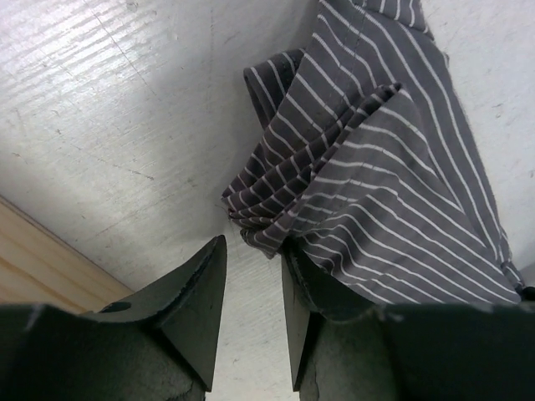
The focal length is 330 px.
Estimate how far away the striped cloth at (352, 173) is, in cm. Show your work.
True span ≈ 12.0 cm
Edges: (229, 215), (471, 133)
Apparent span = √((471 - 229)² + (215 - 133)²) = 256 px
Distance from the camera = focal length · true span / apparent span = 330 · 12.0 / 256 = 15.5 cm
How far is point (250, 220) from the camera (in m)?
0.15
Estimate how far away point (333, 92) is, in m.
0.12
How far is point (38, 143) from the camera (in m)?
0.12
